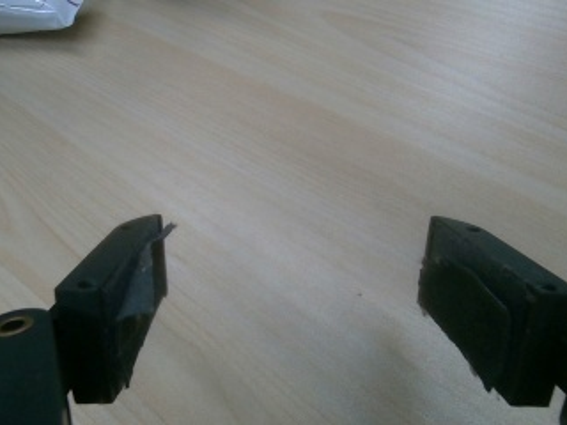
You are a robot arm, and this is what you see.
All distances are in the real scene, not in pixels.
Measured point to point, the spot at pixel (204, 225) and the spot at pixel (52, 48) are 6.3 in apart.
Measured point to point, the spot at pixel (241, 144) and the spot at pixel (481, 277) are 4.7 in apart.
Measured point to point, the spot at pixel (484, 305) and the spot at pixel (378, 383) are 2.2 in apart.
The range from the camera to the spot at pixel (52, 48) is 8.6 in.
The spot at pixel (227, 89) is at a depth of 7.6 in.
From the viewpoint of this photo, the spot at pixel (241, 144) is 6.8 in away.
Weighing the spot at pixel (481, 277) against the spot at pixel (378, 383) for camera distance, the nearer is the spot at pixel (481, 277).
